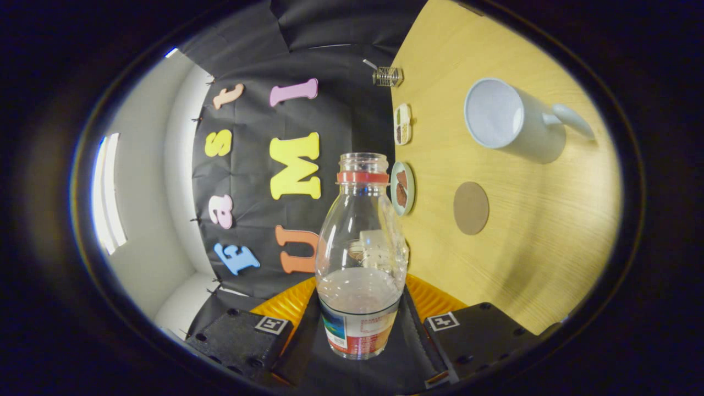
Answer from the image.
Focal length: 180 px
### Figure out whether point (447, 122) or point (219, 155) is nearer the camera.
point (447, 122)

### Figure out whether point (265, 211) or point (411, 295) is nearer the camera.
point (411, 295)

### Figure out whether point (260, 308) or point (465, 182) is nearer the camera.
point (260, 308)

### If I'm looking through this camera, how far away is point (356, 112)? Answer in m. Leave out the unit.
0.767

